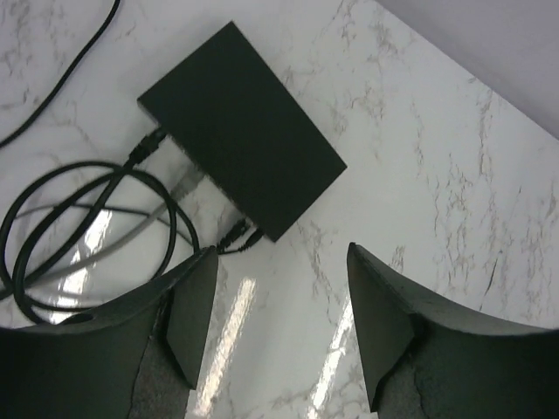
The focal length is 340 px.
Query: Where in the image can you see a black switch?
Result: [240, 127]
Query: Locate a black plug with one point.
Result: [234, 232]
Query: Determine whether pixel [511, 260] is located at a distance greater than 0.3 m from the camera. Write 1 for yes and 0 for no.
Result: 1
